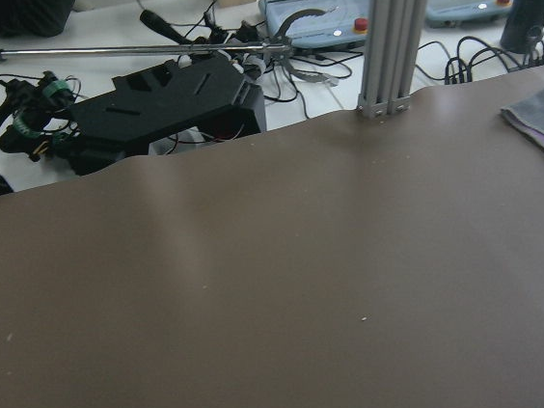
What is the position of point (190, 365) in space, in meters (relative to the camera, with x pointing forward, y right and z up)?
(0.410, -0.074, -0.147)

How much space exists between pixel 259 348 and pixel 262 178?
8.53 inches

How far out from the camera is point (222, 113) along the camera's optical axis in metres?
0.626

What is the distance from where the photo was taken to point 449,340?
0.411 metres

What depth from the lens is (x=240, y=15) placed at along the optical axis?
1039mm

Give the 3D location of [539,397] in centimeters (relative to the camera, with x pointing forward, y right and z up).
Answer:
(37.3, 22.9, -16.6)

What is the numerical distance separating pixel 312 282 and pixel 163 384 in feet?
0.559

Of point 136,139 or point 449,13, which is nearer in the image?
point 136,139

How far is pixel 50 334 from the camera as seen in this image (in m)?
0.437

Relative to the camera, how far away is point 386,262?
469mm

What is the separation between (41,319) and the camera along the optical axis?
1.467 feet

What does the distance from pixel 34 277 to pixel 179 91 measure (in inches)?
12.41

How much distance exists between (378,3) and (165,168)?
1.044ft

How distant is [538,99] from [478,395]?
17.36 inches

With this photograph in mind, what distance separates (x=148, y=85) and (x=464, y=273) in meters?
0.495

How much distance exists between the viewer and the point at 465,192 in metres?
0.527

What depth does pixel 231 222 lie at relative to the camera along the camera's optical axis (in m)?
0.514

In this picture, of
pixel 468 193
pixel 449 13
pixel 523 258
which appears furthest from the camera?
pixel 449 13

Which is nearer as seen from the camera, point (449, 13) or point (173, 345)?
point (173, 345)

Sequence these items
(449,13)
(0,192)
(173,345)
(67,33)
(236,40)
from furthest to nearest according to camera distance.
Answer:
(67,33)
(449,13)
(236,40)
(0,192)
(173,345)

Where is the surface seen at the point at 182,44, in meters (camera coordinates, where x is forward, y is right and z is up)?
(0.875, -0.172, 0.307)

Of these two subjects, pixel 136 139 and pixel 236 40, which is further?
pixel 236 40

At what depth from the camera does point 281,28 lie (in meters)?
0.809
